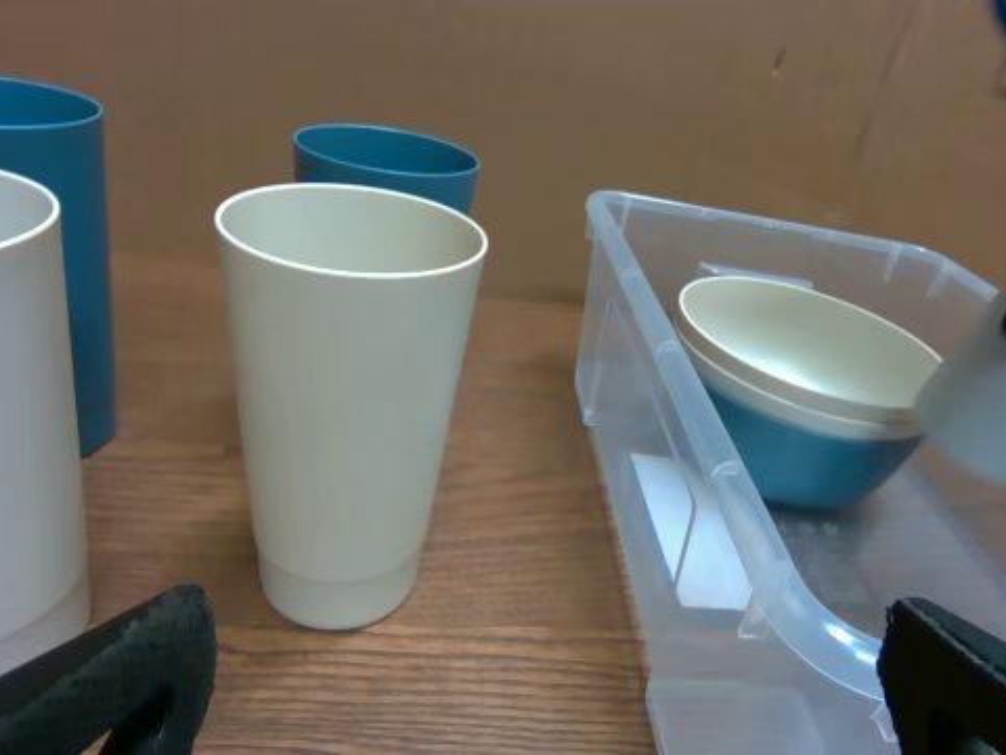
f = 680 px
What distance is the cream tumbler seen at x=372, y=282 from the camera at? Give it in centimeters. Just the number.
19.9
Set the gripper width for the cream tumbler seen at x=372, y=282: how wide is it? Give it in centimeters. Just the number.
7.4
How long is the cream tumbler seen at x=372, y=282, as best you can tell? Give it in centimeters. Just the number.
17.7
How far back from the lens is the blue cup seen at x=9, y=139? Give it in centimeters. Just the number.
25.6
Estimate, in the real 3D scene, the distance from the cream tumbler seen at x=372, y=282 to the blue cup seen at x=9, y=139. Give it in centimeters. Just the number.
17.6
